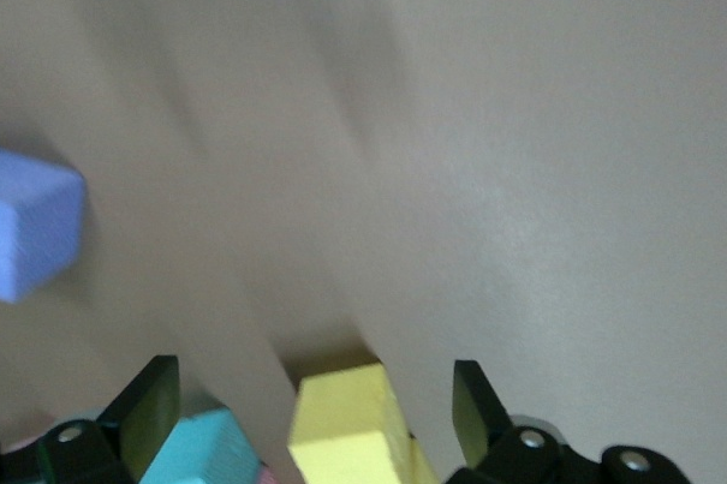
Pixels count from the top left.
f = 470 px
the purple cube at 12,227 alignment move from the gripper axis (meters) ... left by 0.16, up by 0.05
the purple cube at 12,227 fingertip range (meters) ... 0.19
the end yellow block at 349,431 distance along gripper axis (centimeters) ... 10
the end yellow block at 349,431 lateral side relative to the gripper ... right
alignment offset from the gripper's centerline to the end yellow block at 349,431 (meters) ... right by 0.01, down by 0.08
